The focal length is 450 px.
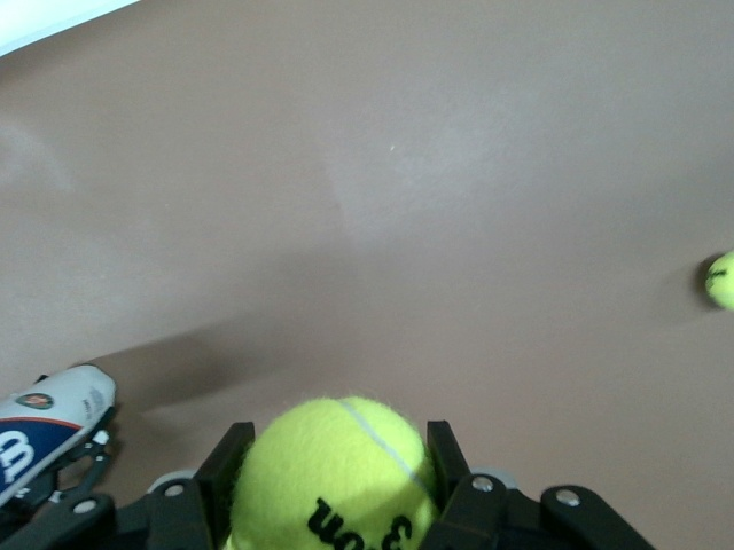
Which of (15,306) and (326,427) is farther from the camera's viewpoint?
(15,306)

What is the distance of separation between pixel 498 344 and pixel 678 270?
23.2cm

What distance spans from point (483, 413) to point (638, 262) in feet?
0.85

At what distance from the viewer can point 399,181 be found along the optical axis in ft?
1.65

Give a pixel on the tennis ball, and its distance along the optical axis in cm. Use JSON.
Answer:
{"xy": [337, 481], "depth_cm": 11.4}

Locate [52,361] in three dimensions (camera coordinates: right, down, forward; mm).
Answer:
(-377, 101, 522)

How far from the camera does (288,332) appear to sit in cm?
52.5

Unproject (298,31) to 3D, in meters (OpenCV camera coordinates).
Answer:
(-0.077, -0.267, 0.480)

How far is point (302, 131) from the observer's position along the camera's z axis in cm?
49.4

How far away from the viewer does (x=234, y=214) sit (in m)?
0.50

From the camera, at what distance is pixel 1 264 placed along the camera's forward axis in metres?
0.50

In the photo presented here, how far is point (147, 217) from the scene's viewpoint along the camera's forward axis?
19.75 inches

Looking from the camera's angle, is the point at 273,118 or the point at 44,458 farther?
the point at 273,118

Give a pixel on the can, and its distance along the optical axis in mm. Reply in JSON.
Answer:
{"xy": [49, 431], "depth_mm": 394}

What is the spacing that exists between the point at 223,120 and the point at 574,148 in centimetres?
39.7

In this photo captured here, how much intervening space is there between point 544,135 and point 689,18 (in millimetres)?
200

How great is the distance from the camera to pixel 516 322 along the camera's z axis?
1.738 feet

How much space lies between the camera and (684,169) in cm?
50.9
